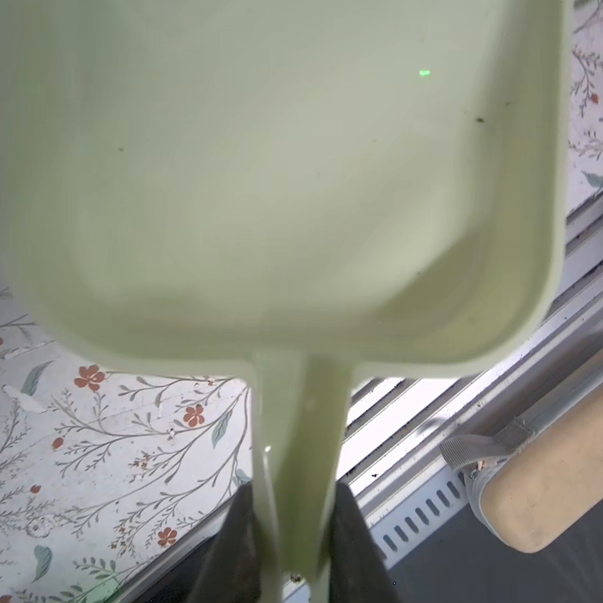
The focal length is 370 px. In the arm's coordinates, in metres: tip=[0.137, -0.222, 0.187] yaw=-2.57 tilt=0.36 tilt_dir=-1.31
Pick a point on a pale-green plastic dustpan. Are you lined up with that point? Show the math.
Pale-green plastic dustpan: at (277, 184)
Going straight down, the gripper lands at: (289, 508)
Error right in the image: about -0.001 m
Error up in the image: about 0.077 m
Image right, in the arm's axes = (cos(yaw), sin(yaw)) = (cos(-2.57), sin(-2.57)) = (-0.841, -0.541)
Image up, in the arm's axes = (-sin(yaw), cos(yaw)) = (0.541, -0.841)
Move = error right * image right + error up * image up = -0.001 * (-0.841, -0.541) + 0.077 * (0.541, -0.841) = (0.042, -0.064) m
Goal = tip + move = (0.137, -0.222) + (0.042, -0.064) = (0.179, -0.286) m
Length of the move = sqrt(0.042^2 + (-0.064)^2) = 0.077 m
Lined up (within 0.02 m)? 0.077 >= 0.02, so no
